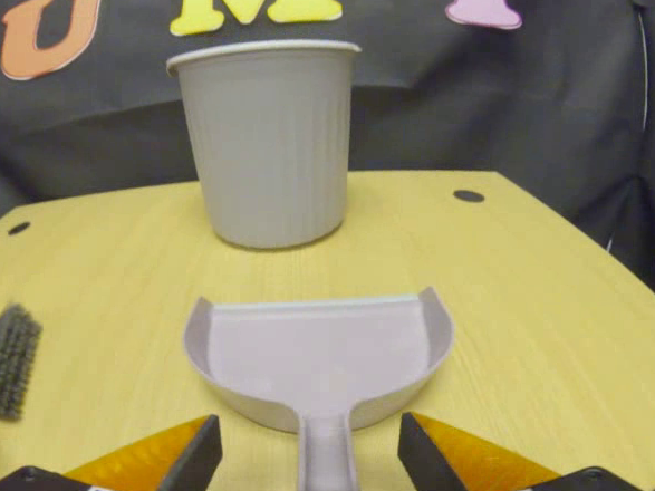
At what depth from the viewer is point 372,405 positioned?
18.6 cm

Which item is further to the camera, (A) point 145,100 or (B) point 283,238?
(A) point 145,100

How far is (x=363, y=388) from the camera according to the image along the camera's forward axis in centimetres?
23.0

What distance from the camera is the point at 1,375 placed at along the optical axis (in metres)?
0.186

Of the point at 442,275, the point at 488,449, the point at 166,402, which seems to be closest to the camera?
the point at 488,449

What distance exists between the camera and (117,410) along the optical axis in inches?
8.23

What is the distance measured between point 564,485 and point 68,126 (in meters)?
0.905

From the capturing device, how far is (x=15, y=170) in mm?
633

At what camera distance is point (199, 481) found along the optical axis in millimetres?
102

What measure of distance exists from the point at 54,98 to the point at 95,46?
0.158 metres

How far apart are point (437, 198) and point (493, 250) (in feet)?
0.558

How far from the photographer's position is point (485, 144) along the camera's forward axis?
693 millimetres

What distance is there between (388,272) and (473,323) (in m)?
0.106

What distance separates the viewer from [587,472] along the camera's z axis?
7.0 centimetres

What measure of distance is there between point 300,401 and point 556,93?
82.2 cm

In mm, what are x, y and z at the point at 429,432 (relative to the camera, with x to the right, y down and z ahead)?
(41, 80, 121)

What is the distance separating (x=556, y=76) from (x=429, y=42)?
29.5cm

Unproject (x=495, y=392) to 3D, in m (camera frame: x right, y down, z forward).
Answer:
(0.127, 0.117, 0.230)

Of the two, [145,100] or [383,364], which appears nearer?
[383,364]

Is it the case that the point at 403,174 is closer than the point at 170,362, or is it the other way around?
the point at 170,362

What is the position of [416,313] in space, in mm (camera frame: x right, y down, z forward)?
(75, 62, 296)

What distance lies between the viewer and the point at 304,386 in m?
0.232

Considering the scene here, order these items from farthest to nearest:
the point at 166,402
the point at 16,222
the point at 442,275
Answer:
the point at 16,222, the point at 442,275, the point at 166,402
